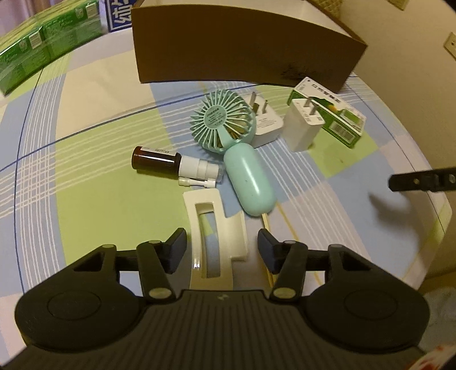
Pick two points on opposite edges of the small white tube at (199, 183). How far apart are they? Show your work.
Real span ≈ 3.6 cm
Edges: (178, 181), (216, 185)
Apparent span = sqrt((216 - 178)^2 + (185 - 181)^2) = 38 px
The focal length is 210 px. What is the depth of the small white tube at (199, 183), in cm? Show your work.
Depth = focal length * real span / apparent span = 210 * 3.6 / 38 = 19.9 cm
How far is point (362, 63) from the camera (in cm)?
70.5
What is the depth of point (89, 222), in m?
0.175
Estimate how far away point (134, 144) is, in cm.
22.2
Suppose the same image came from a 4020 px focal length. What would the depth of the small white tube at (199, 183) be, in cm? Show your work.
Depth = focal length * real span / apparent span = 4020 * 3.6 / 38 = 380.8 cm
